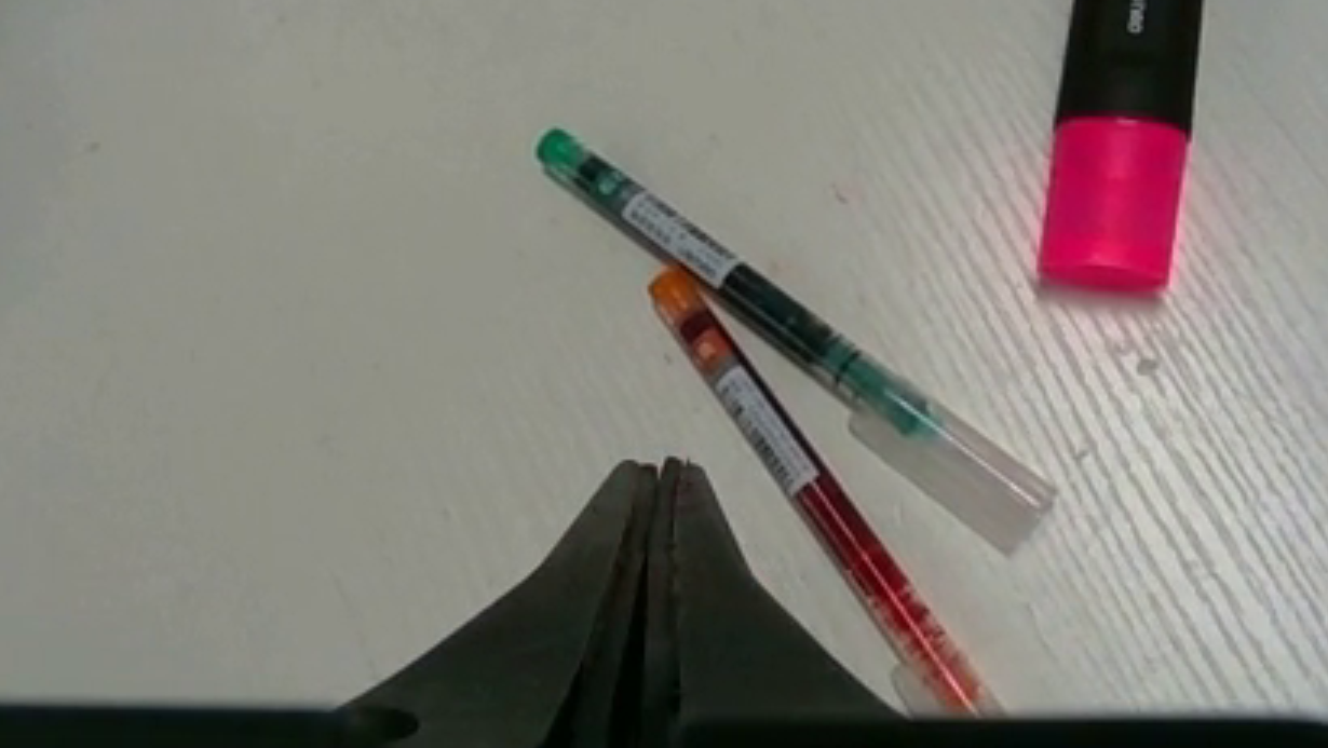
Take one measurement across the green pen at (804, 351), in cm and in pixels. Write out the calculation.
Physical span ≈ 14.2 cm
Edge pixels: (536, 150), (1034, 523)
Span in pixels = √((1034 − 536)² + (523 − 150)²) = 622 px
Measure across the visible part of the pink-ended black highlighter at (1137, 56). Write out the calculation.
Physical span ≈ 2.6 cm
Edge pixels: (1068, 48), (1197, 64)
Span in pixels = √((1197 − 1068)² + (64 − 48)²) = 130 px
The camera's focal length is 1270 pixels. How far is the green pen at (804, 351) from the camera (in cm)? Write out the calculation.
Distance = focal length × physical span ÷ span in pixels = 1270 × 14.2 ÷ 622 = 29.0 cm
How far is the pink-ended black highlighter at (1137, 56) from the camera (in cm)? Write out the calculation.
Distance = focal length × physical span ÷ span in pixels = 1270 × 2.6 ÷ 130 = 25.4 cm
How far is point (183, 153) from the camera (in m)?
0.333
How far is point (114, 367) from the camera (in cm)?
32.2
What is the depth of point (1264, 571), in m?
0.244
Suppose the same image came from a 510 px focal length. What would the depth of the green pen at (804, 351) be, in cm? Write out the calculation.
Distance = focal length × physical span ÷ span in pixels = 510 × 14.2 ÷ 622 = 11.6 cm
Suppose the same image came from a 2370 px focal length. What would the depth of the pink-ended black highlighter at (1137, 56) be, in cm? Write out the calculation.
Distance = focal length × physical span ÷ span in pixels = 2370 × 2.6 ÷ 130 = 47.4 cm
